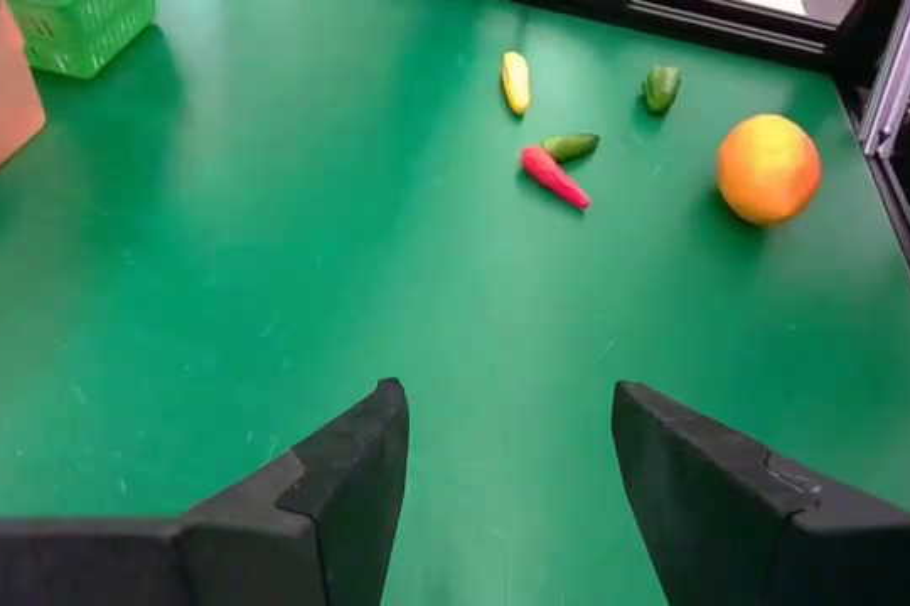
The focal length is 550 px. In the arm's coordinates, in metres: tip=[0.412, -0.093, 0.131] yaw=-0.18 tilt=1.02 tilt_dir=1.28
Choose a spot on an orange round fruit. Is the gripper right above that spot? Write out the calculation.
Orange round fruit: at (767, 159)
Where the gripper would land: (432, 562)
Error right in the picture ≈ 0.187 m
Error up in the picture ≈ 0.216 m
Picture right, in the arm's axes = (cos(yaw), sin(yaw)) = (cos(-0.18), sin(-0.18)) = (0.984, -0.179)
Picture up, in the arm's axes = (-sin(yaw), cos(yaw)) = (0.179, 0.984)
Move = error right · picture right + error up · picture up = 0.187 · (0.984, -0.179) + 0.216 · (0.179, 0.984) = (0.223, 0.179) m
Target = tip + move = (0.412, -0.093) + (0.223, 0.179) = (0.635, 0.086) m
Distance to move = √(0.223² + 0.179²) = 0.286 m
Lined up (within 0.02 m)? 0.286 ≥ 0.02, so no
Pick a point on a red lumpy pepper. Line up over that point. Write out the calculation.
Red lumpy pepper: at (543, 169)
Where the gripper would land: (432, 562)
Error right in the picture ≈ 0.060 m
Error up in the picture ≈ 0.226 m
Picture right, in the arm's axes = (cos(yaw), sin(yaw)) = (cos(-0.18), sin(-0.18)) = (0.984, -0.179)
Picture up, in the arm's axes = (-sin(yaw), cos(yaw)) = (0.179, 0.984)
Move = error right · picture right + error up · picture up = 0.060 · (0.984, -0.179) + 0.226 · (0.179, 0.984) = (0.099, 0.212) m
Target = tip + move = (0.412, -0.093) + (0.099, 0.212) = (0.511, 0.119) m
Distance to move = √(0.099² + 0.212²) = 0.234 m
Lined up to begin with (within 0.02 m)? 0.234 ≥ 0.02, so no
